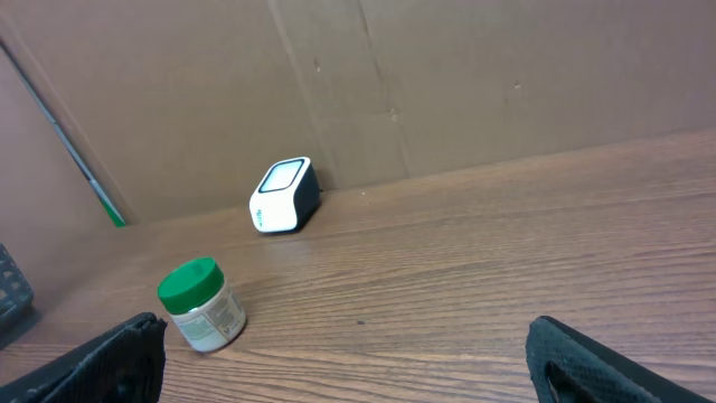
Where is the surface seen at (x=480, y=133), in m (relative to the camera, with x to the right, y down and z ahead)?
(0.199, -0.105, 0.575)

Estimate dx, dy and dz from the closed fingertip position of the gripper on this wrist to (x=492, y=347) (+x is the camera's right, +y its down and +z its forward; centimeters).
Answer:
(11.1, 8.4, 19.6)

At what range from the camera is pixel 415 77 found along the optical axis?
0.566 m

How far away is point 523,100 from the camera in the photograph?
20.98 inches

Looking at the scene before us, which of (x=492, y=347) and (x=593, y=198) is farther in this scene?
(x=593, y=198)

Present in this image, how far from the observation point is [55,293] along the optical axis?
0.693m

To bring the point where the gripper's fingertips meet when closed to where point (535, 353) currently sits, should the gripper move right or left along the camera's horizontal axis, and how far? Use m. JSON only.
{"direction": "right", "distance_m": 0.046}

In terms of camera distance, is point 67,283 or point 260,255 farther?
point 67,283

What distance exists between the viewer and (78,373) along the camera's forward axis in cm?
6.3

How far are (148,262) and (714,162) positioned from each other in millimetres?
861

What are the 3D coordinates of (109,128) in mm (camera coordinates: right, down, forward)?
(-587, -172, 859)

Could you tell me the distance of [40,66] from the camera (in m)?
0.835

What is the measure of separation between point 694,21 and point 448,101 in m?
0.300

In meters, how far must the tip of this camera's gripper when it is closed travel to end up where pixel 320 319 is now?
0.309

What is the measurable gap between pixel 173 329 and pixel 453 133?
0.493 meters

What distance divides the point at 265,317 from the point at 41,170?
2.932 feet

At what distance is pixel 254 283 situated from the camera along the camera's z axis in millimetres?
496

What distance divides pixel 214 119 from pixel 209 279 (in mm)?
455

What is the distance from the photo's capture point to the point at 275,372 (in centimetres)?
34.1

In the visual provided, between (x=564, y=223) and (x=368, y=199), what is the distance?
30.5 centimetres

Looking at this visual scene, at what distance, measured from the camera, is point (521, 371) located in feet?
0.871

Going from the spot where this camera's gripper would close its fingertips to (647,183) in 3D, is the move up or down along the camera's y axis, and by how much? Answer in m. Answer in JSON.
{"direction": "up", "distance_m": 0.054}

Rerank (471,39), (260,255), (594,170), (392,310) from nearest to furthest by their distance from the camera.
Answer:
(392,310)
(594,170)
(471,39)
(260,255)

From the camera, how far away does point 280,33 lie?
601mm

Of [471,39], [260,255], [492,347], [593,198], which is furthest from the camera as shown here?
[260,255]

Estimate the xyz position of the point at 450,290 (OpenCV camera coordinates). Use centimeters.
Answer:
(9.6, 9.1, 36.4)

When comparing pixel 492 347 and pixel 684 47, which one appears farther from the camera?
pixel 684 47
